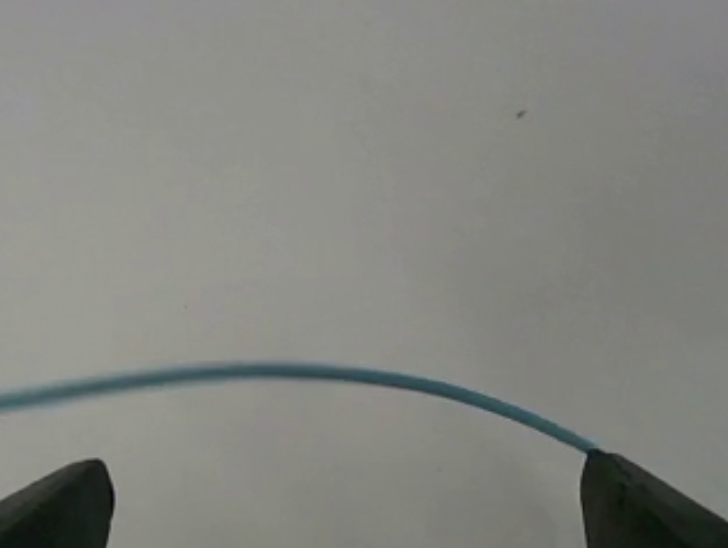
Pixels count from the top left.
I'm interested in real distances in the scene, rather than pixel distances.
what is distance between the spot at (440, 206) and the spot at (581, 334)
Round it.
around 6 cm

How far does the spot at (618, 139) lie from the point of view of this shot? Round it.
around 26 cm

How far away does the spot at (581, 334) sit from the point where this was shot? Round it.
around 25 cm

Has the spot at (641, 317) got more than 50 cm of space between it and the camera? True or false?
false

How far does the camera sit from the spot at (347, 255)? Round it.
around 28 cm

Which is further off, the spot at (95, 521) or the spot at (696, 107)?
the spot at (696, 107)

